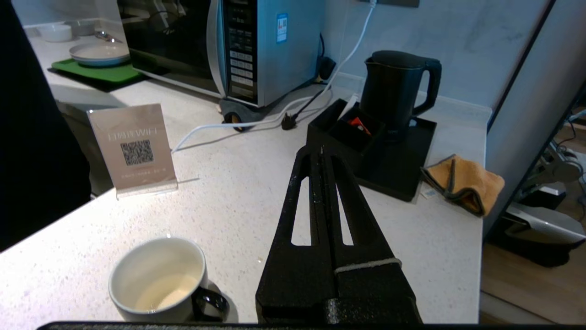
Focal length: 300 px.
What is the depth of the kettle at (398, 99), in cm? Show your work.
Physical size ≈ 19.4 cm
Opposite edges: (394, 139), (404, 53)
Size in pixels = √((404 − 394)² + (139 − 53)²) = 87 px
Distance = focal length × physical size ÷ size in pixels = 300 × 19.4 ÷ 87 = 66.9 cm
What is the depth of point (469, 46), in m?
0.784
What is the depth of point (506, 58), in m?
0.764
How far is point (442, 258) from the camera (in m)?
0.456
